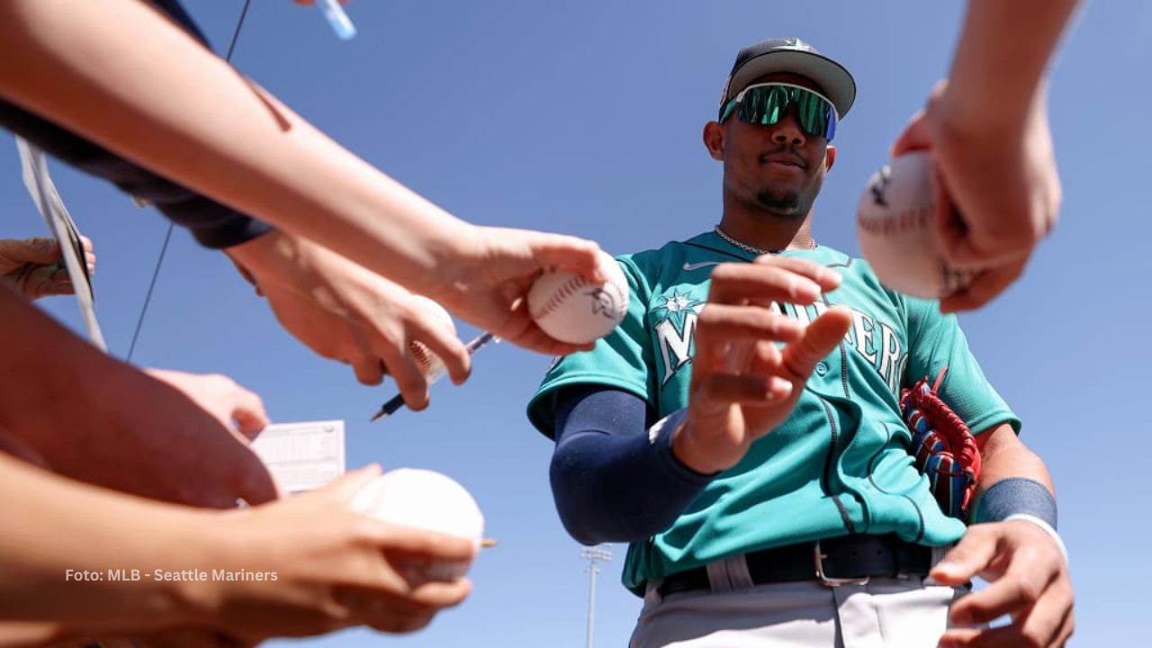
What is the true length of the white baseball near (905,230), not its size in pixels? (Unit: centimeters) Digits only.
Answer:
8.2
Depth estimate for the white baseball near (905,230), please. (Unit: centimeters) Digits only.
Answer:
66.0
